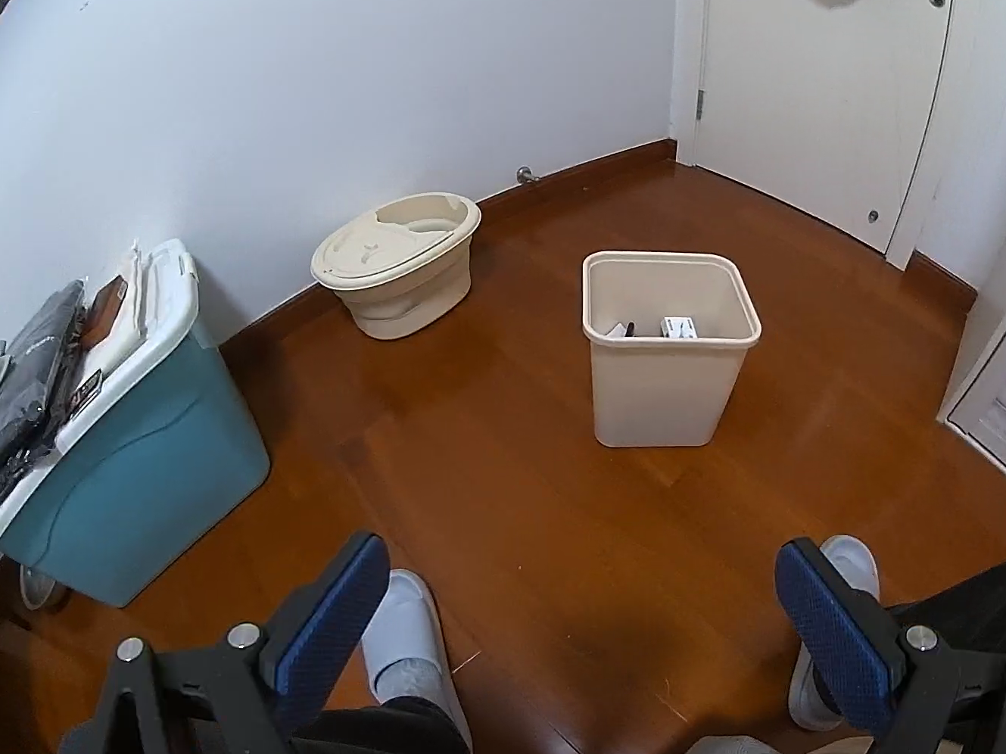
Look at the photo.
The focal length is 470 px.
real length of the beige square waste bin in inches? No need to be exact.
About 12 inches
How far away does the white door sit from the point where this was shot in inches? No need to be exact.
About 38 inches
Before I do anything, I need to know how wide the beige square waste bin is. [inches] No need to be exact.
About 8 inches
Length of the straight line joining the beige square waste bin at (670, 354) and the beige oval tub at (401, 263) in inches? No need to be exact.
About 21 inches
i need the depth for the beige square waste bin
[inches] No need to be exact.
About 23 inches
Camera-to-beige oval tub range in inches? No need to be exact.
About 31 inches
